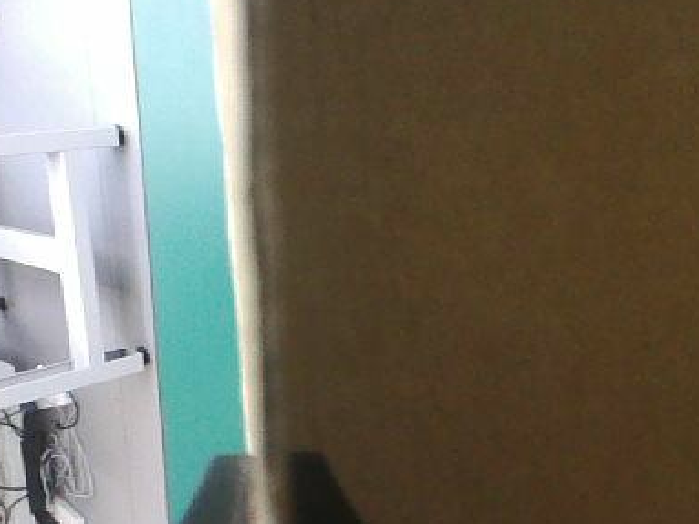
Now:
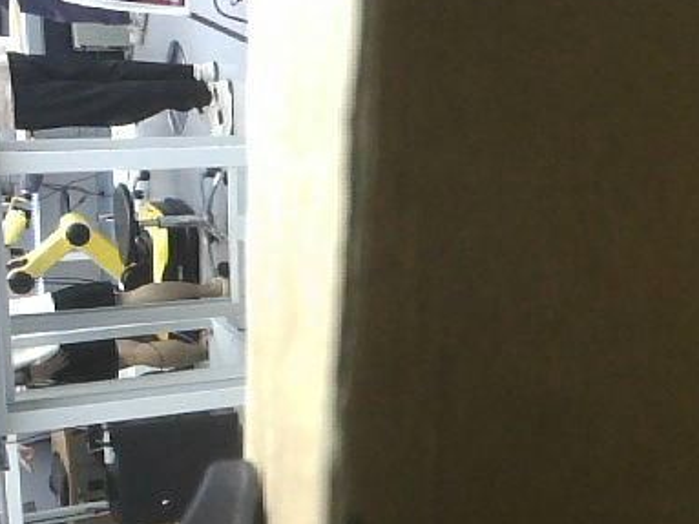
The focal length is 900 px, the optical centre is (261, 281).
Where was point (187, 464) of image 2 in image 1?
out of view
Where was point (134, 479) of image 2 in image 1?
out of view
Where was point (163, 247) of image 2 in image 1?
out of view
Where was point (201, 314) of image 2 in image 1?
out of view
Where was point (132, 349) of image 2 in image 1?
out of view
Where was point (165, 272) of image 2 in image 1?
out of view
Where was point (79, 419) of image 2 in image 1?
out of view
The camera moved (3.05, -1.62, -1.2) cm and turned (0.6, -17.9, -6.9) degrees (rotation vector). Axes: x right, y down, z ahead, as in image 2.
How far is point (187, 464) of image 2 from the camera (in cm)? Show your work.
Match in image 1: out of view, so can't triangulate
Depth by eye ≈ 345.7 cm
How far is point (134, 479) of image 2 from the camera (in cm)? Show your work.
Match in image 1: out of view, so can't triangulate
Depth by eye ≈ 339.5 cm
